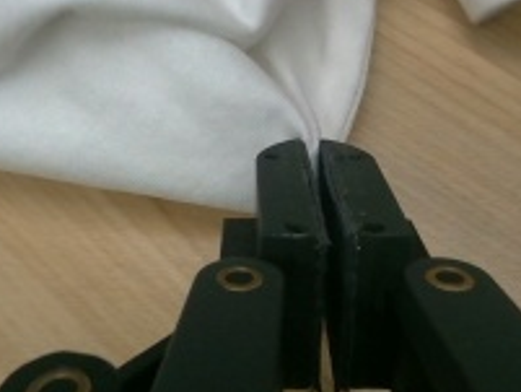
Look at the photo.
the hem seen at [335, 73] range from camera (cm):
11
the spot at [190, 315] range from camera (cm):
6
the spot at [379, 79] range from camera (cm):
13
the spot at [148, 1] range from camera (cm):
11
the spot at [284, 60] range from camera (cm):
11
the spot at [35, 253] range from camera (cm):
12
